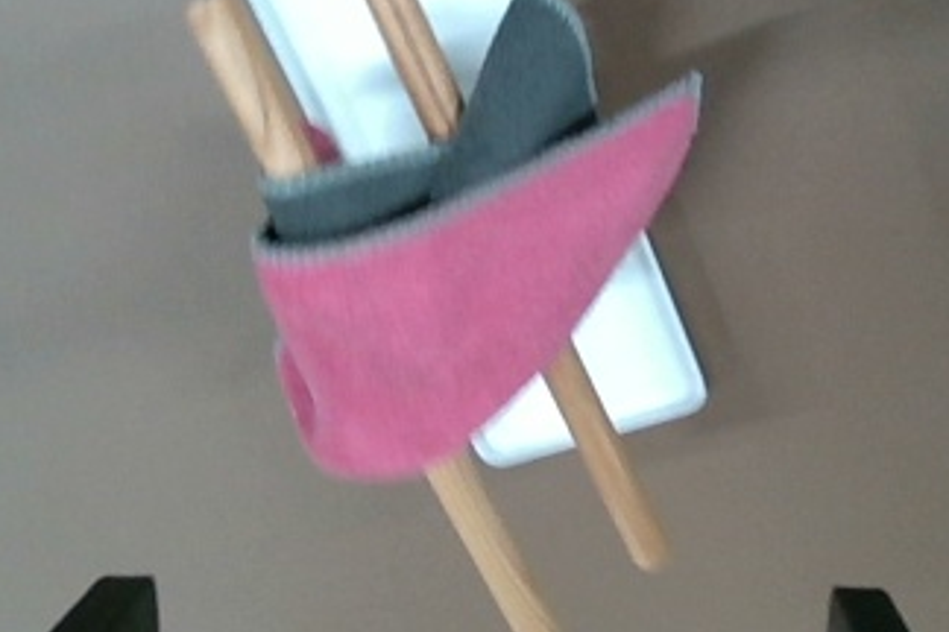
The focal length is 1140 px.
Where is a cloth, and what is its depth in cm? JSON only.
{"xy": [429, 276], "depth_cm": 32.3}
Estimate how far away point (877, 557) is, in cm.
52.0
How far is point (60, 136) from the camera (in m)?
0.467
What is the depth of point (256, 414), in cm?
51.5
